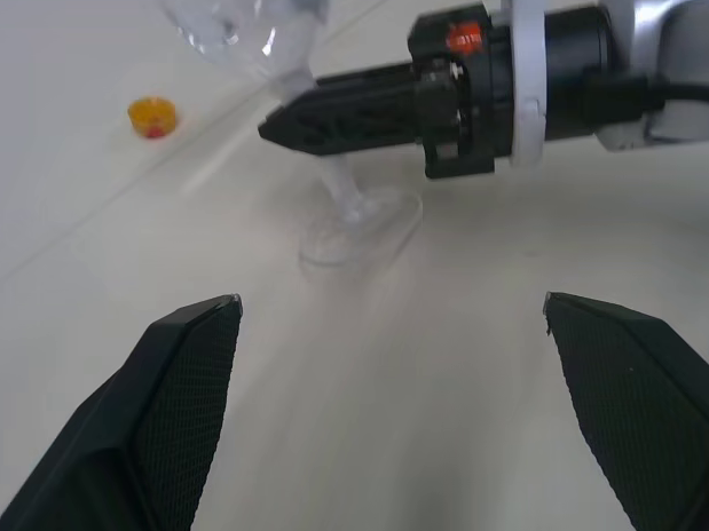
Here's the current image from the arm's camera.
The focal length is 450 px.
depth of the small yellow cap at (151, 115): 30 centimetres
the spot at pixel (650, 332) z-depth: 7 centimetres
extra depth of the spot at pixel (324, 282) over the spot at pixel (680, 69): 9 centimetres
point-to-point distance the small yellow cap at (151, 115)–the spot at pixel (650, 332): 31 centimetres
real distance the spot at pixel (353, 355) to the spot at pixel (324, 282): 4 centimetres
